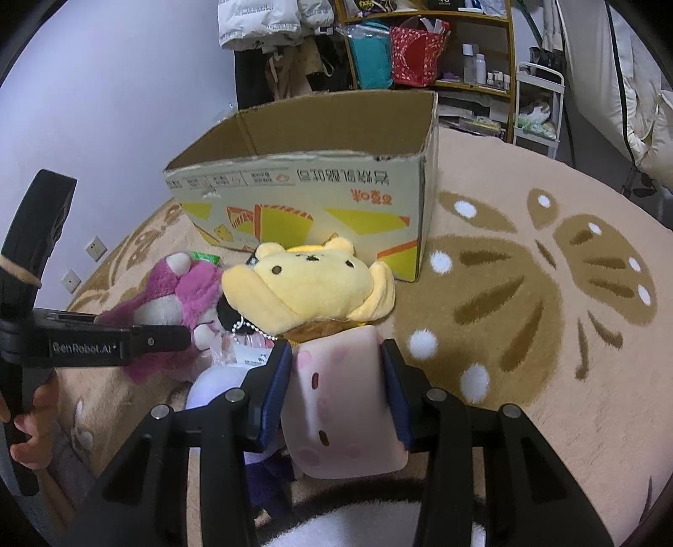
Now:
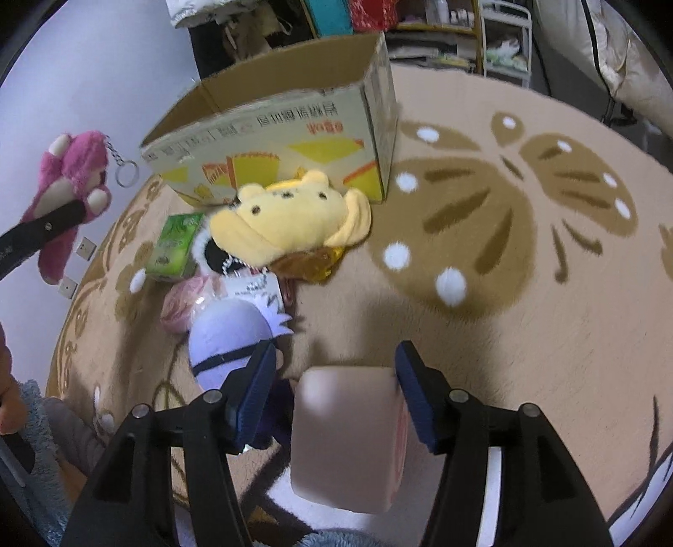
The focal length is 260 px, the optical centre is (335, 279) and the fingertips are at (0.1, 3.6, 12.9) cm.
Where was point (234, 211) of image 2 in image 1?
[252, 269]
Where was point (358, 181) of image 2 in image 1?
[392, 257]
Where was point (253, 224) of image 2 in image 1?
[272, 285]
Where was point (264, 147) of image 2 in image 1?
[299, 204]
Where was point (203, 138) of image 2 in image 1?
[233, 179]
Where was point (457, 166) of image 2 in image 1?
[493, 249]
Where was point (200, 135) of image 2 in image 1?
[231, 175]
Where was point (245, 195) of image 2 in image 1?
[263, 253]
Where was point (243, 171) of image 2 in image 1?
[270, 224]
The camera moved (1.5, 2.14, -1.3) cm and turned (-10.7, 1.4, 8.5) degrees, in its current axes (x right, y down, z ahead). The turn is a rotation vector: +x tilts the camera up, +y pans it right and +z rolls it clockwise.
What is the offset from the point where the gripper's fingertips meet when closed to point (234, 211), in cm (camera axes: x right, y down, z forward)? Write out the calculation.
Same point in image 1: (252, 269)
Lens distortion: too large to triangulate
Depth ≈ 16.5 cm
Right of the camera ≈ -6.9 cm
Down from the camera ≈ -4.6 cm
Offset = (right, down, depth) - fingertips = (-6.9, -4.6, 16.5) - (0.1, 3.6, 12.9) = (-7.0, -8.2, 3.6) cm
Would closing now pinch that exact spot? no
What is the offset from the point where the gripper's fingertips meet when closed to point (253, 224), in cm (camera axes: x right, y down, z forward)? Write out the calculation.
Same point in image 1: (272, 285)
Lens distortion: too large to triangulate
Depth ≈ 15.9 cm
Right of the camera ≈ -5.3 cm
Down from the camera ≈ -3.6 cm
Offset = (right, down, depth) - fingertips = (-5.3, -3.6, 15.9) - (0.1, 3.6, 12.9) = (-5.4, -7.2, 3.0) cm
Would closing now pinch that exact spot? no
